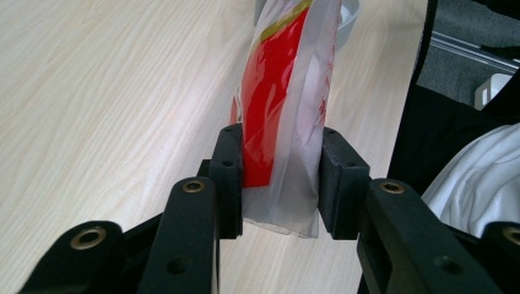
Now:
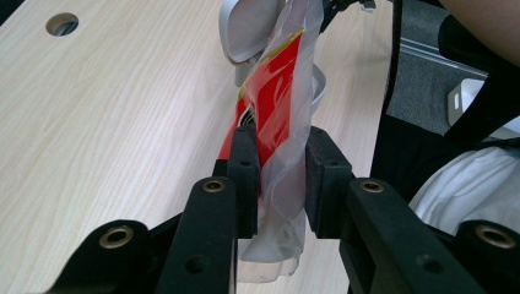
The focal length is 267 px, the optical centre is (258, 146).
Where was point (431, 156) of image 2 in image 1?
[464, 126]
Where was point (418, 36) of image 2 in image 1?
[446, 29]
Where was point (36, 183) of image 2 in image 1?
[33, 112]
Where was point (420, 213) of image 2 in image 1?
[452, 181]
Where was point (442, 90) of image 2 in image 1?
[468, 85]
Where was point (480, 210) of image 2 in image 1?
out of view
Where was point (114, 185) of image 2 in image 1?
[116, 120]
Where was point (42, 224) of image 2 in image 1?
[35, 153]
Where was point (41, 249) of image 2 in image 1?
[32, 178]
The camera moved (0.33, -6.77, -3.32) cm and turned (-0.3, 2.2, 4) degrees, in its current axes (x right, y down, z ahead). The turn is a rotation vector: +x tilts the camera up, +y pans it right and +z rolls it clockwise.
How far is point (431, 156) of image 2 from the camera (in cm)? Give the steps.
Match in image 1: (464, 126)
Lens distortion: small
With the camera's turn undone = (464, 126) rotated by (0.3, -2.2, -4) degrees = (446, 112)
Shift in y = 112 - 156 = -44 px
Pixels from centre = 112 - 146 = -34 px
Depth = (focal length · move down - pixels from centre · move ahead) / shift = (267 · (-6.77) - (-34) · (-3.32)) / (-44) = (-1807.59 - 112.88) / (-44) = -1920.47 / (-44) = 43.6 cm
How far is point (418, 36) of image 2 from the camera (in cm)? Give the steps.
Match in image 1: (446, 29)
Lens distortion: small
With the camera's turn undone = (446, 29) rotated by (0.3, -2.2, -4) degrees = (423, 18)
Shift in y = 18 - 36 = -18 px
Pixels from centre = 18 - 146 = -128 px
Depth = (focal length · move down - pixels from centre · move ahead) / shift = (267 · (-6.77) - (-128) · (-3.32)) / (-18) = (-1807.59 - 424.96) / (-18) = -2232.55 / (-18) = 124.0 cm
